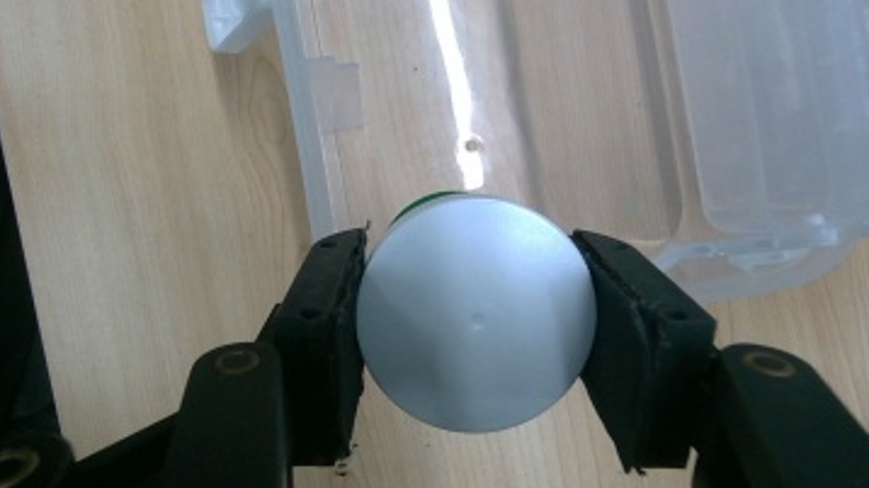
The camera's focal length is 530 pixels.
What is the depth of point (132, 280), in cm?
25.8
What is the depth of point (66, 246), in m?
0.255
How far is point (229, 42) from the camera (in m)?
0.205
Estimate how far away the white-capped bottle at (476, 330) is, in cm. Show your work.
Real size ~ 4.0 cm
Edges: (476, 195), (476, 433)
Size in the image = 433 - 195 = 238 px
Depth = focal length * real size / size in the image = 530 * 4.0 / 238 = 8.9 cm
